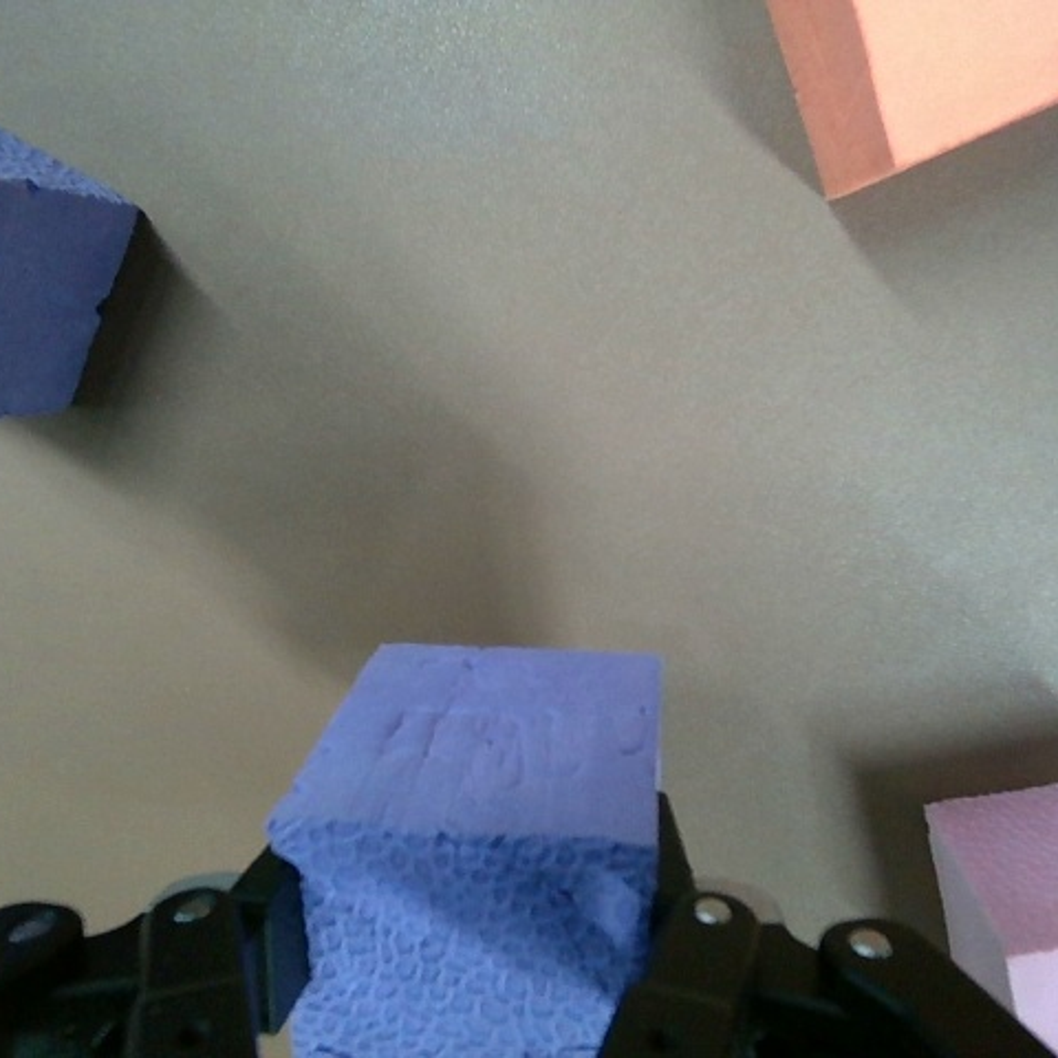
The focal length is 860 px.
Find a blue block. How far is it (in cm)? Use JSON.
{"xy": [468, 816], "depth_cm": 12.8}
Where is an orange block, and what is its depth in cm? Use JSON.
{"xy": [898, 78], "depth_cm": 14.2}
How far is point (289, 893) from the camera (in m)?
0.13
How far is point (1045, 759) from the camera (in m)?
0.23
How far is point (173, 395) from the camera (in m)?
0.23
